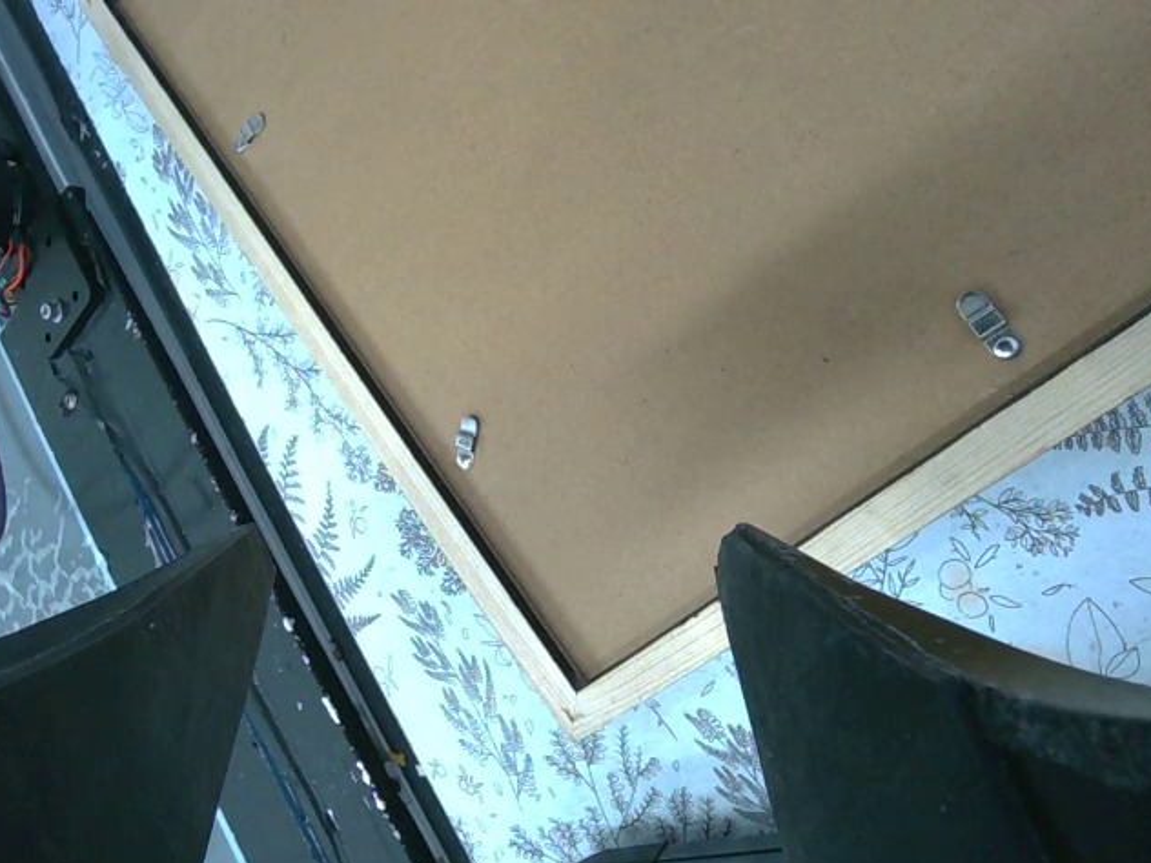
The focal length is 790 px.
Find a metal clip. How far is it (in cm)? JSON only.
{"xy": [989, 326], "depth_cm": 22.5}
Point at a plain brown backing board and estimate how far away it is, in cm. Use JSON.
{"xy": [640, 217], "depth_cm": 28.2}
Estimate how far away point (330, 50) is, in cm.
34.6
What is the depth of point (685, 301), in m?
0.277
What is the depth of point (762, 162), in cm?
25.8
